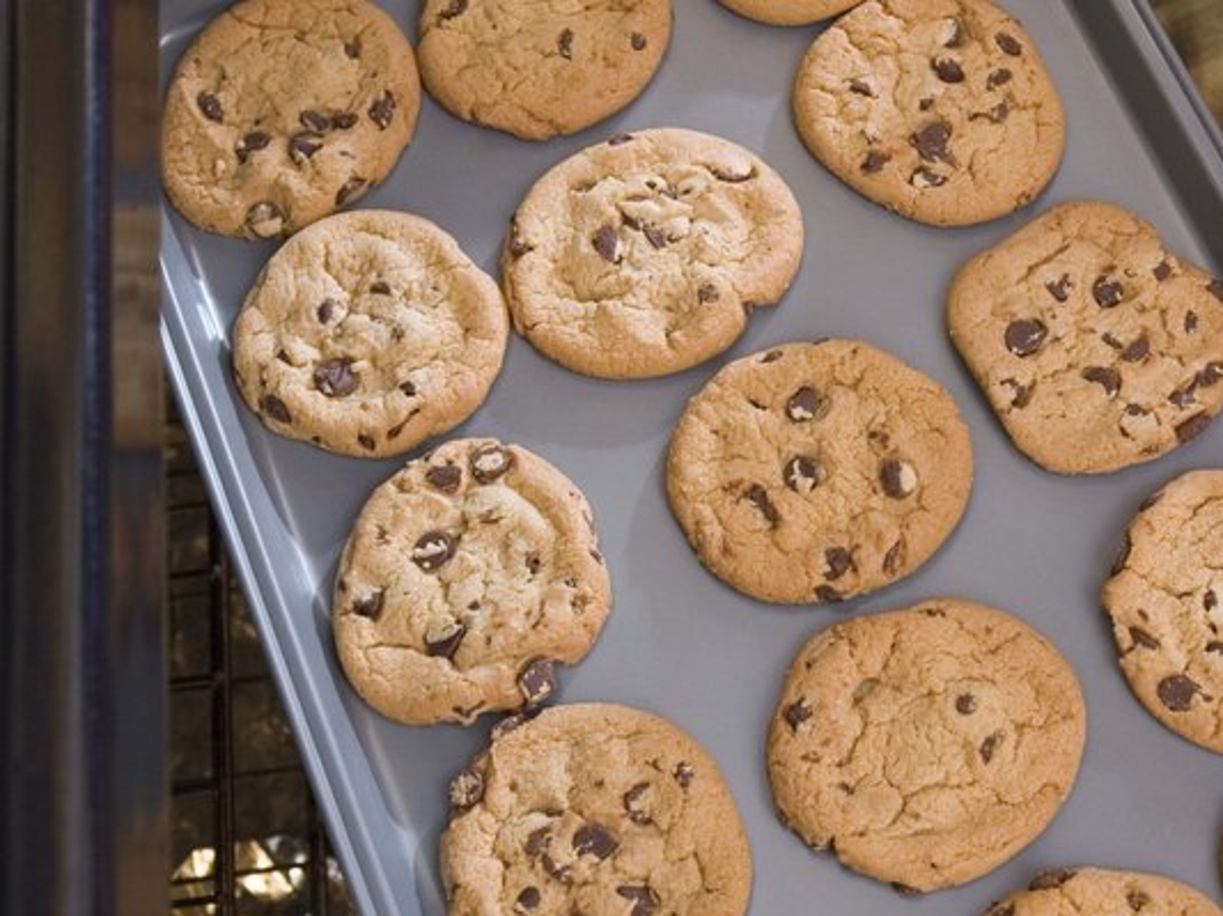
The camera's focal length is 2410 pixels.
depth of the cookie at x=818, y=471 = 23.8 inches
range to the chocolate chip cookie at x=925, y=742 = 23.1 inches
distance camera to point x=1217, y=754 = 23.4 inches
